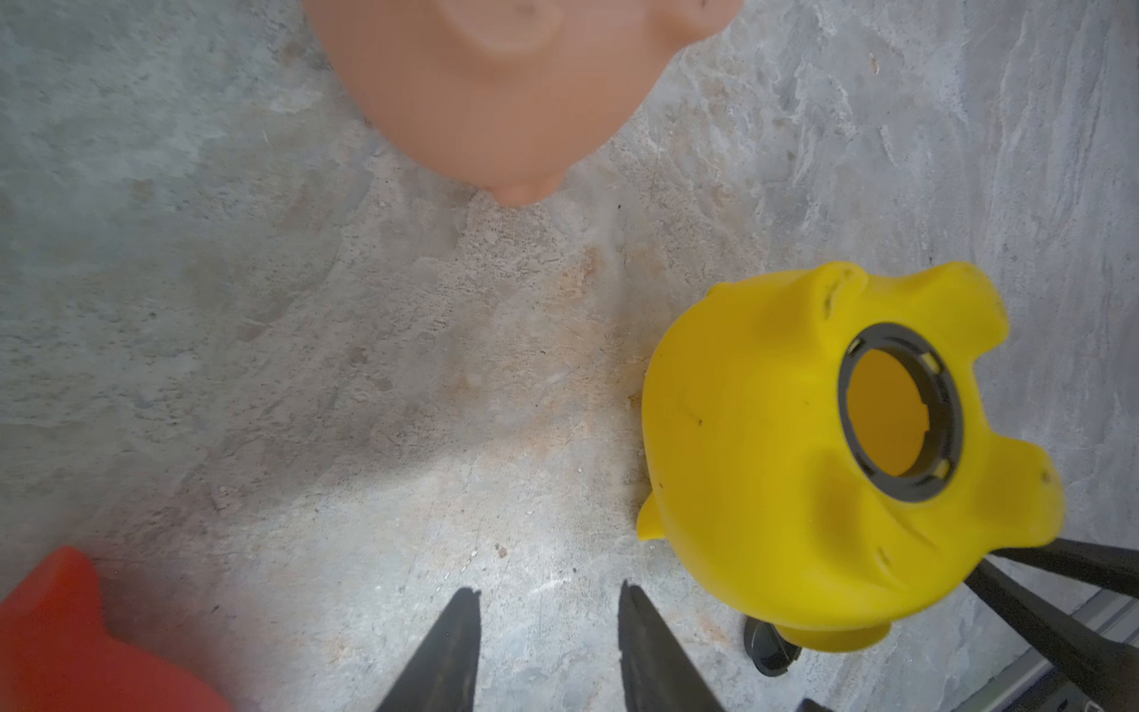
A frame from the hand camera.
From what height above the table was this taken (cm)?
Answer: It's 16.0 centimeters up.
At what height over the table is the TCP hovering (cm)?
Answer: The drop is 7.1 centimeters.
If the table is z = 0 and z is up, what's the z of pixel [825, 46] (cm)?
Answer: Its height is 0.0 centimeters.
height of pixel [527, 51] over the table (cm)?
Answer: It's 8.2 centimeters up.
